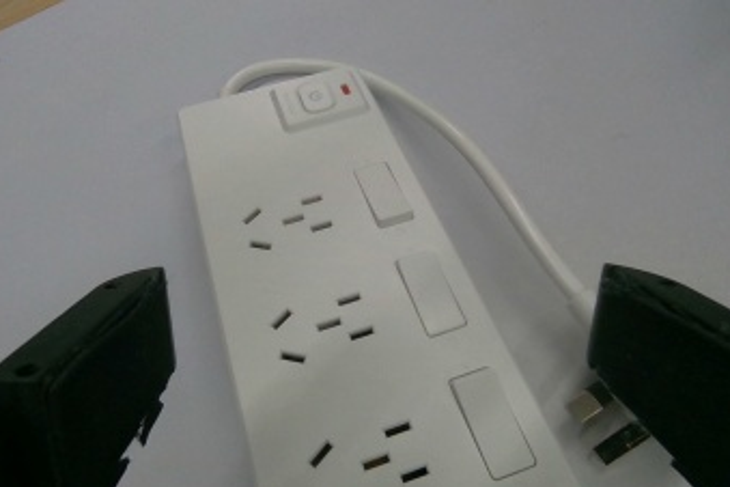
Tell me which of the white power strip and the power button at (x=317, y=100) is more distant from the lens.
power button
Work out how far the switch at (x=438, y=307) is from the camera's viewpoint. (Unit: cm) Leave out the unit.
15.5
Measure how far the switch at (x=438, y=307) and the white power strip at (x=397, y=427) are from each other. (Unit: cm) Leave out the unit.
4.1
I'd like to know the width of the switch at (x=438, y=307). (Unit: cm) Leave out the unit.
1.4
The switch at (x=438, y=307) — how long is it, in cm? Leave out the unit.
2.8
